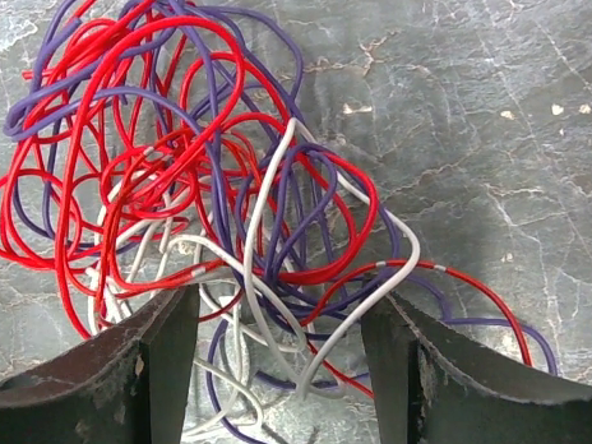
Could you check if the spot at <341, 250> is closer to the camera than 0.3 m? Yep.
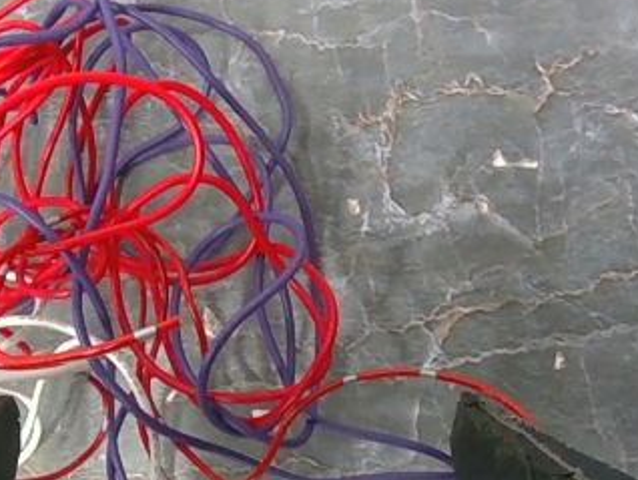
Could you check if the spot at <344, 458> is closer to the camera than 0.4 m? Yep.
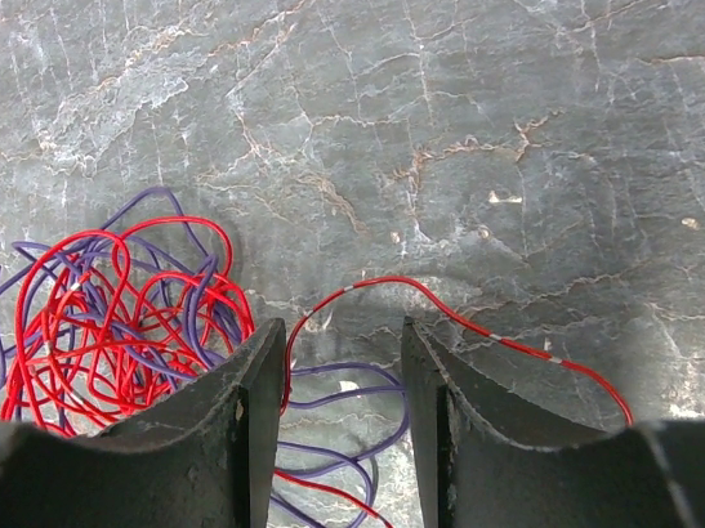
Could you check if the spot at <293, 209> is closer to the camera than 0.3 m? Yep.
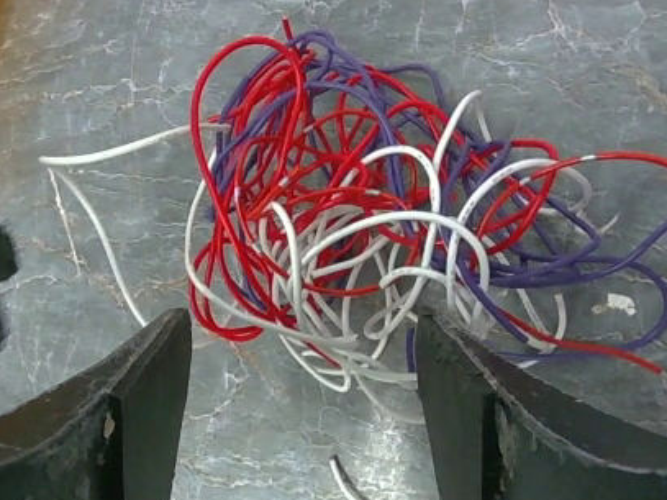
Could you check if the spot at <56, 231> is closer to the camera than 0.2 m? Nope.
